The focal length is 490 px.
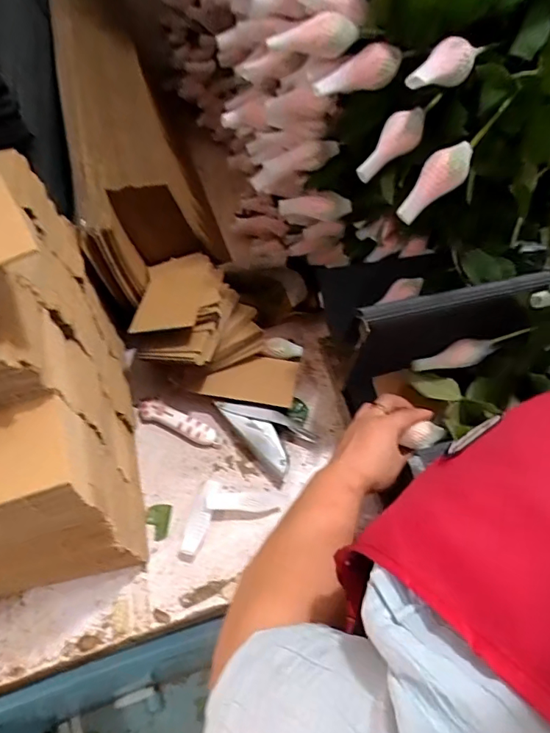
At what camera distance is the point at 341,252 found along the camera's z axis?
2.334 feet

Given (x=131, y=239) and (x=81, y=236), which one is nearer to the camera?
(x=81, y=236)

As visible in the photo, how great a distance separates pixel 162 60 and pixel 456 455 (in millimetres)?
900

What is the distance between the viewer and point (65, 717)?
113.7cm

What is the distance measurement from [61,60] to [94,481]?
0.56 metres

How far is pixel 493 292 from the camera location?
0.52 meters

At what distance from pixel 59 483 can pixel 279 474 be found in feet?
1.02

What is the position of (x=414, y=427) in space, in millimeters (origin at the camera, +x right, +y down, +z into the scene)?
(156, 68, 553)

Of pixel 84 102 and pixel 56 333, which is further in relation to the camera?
pixel 84 102

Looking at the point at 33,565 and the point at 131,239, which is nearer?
the point at 33,565

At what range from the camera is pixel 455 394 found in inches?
22.82

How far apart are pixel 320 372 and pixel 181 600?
34.0 centimetres

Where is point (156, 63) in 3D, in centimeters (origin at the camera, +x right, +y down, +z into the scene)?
(-21.4, -54.9, 89.5)

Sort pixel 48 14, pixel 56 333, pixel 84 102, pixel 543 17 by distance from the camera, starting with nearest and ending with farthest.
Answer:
pixel 56 333 < pixel 543 17 < pixel 84 102 < pixel 48 14

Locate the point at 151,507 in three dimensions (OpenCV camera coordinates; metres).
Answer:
(-0.149, 0.169, 0.593)

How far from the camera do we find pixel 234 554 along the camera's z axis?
0.57 m

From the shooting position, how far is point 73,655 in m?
0.51

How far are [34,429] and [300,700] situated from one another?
11.10 inches

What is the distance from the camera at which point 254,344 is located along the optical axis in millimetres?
671

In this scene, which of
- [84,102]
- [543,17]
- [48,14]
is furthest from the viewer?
[48,14]

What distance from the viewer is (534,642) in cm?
14.8

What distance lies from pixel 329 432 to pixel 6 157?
469 millimetres

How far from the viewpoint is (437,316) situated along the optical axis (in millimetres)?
533
